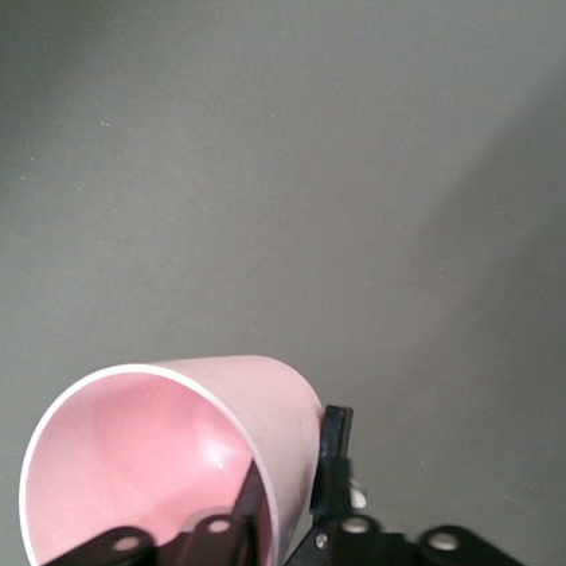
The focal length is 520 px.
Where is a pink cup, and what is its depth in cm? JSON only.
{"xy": [147, 445], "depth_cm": 19.5}
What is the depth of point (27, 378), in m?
0.594
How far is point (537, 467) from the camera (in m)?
0.595
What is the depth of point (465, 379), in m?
0.565
